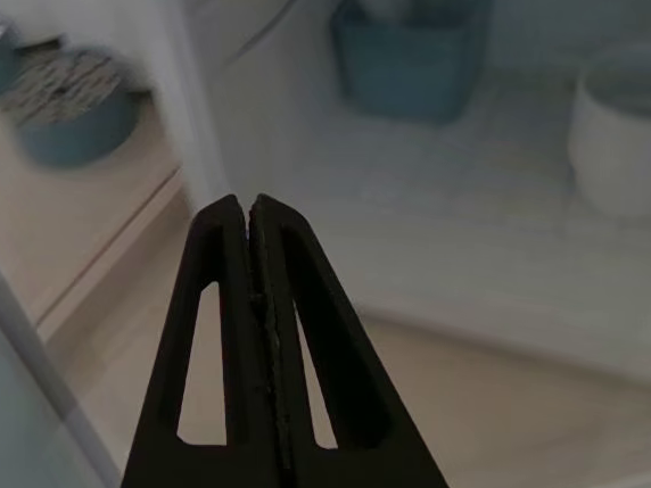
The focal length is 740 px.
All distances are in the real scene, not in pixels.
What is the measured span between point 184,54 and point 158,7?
0.03m

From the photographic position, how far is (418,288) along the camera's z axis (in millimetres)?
432

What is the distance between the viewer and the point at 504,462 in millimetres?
406

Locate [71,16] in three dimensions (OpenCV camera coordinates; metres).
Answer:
(-0.228, -0.206, 0.641)

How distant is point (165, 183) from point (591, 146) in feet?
0.98

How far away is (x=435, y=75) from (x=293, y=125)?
0.09 metres

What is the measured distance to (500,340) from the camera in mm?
433

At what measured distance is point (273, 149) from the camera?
0.48 metres

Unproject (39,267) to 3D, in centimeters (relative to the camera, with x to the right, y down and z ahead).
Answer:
(-22.1, 1.8, 54.5)

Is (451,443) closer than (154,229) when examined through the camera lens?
Yes

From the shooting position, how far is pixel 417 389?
440mm

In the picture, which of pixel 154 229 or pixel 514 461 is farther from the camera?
pixel 154 229

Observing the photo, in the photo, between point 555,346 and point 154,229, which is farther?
point 154,229

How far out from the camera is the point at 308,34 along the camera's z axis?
0.48 m

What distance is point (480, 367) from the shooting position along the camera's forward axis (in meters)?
0.45

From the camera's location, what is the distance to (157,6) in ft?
1.17

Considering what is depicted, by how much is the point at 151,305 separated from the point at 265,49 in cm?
19.3

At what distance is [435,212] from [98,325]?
0.24 m

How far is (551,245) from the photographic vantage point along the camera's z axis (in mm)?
434

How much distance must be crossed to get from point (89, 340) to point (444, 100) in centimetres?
28.6

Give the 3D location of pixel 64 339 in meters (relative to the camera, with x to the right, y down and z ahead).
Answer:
(-0.177, 0.065, 0.481)
